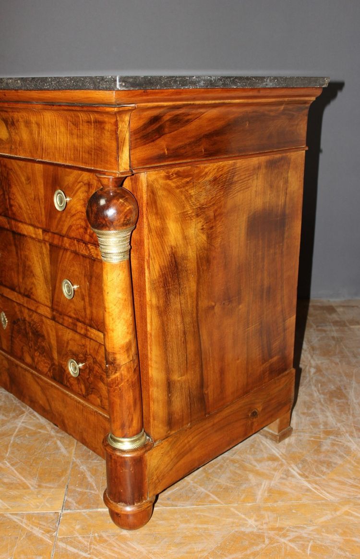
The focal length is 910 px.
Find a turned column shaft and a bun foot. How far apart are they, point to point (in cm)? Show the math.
Turned column shaft: pixel (117, 309), depth ≈ 188.1 cm
Bun foot: pixel (129, 513), depth ≈ 201.2 cm
Offset in the image plane ≈ 45.2 cm
Depth offset = 201.2 − 188.1 = 13.1 cm
Straight-line distance = √(offset in the image plane² + depth offset²) = √(45.2² + 13.1²) = 47.1 cm
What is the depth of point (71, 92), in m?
1.769
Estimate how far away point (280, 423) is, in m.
2.366
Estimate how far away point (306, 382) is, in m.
2.698
